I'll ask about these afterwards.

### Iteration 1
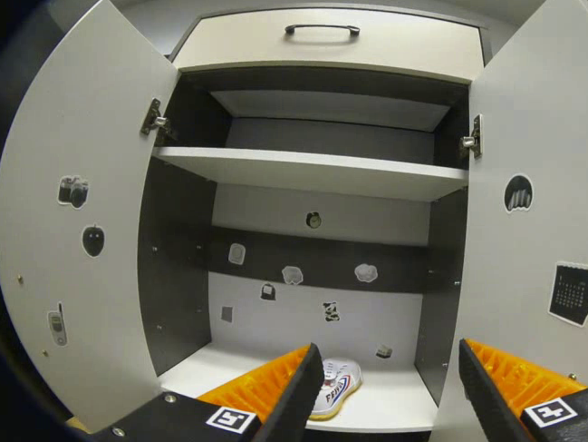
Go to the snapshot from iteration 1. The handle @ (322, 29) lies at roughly 338 millimetres from the camera.
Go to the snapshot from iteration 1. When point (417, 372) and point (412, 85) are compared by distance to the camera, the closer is point (412, 85).

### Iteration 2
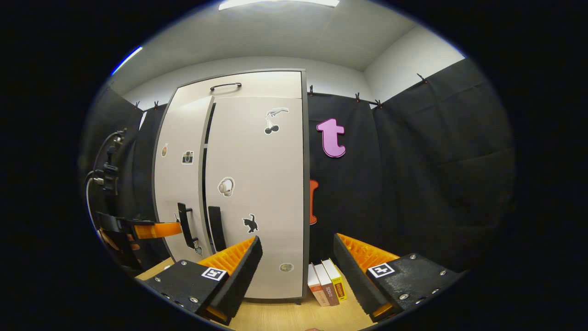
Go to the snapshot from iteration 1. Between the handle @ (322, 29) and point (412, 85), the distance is 166 millimetres.
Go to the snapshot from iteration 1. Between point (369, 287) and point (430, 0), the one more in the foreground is point (369, 287).
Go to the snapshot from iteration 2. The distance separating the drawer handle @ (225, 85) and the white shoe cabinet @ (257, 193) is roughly 425 millimetres.
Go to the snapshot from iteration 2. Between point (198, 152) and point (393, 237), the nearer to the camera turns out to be point (198, 152).
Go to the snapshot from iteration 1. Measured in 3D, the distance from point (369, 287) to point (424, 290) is 121 millimetres.
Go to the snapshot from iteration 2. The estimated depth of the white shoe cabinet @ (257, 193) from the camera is 344 millimetres.
